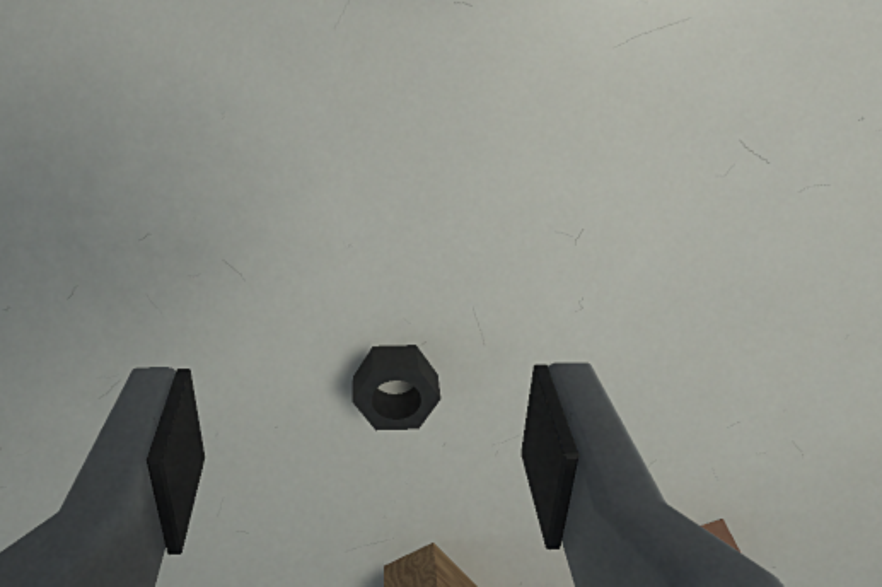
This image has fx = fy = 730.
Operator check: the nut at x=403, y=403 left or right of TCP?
That's right.
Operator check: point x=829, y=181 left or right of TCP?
That's right.
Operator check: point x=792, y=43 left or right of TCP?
That's right.
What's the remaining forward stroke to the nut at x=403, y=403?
Roughly 14.9 centimetres ahead of the tips.
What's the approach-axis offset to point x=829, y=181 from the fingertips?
Approx. 15.5 centimetres.
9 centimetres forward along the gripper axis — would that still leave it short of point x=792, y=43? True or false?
True
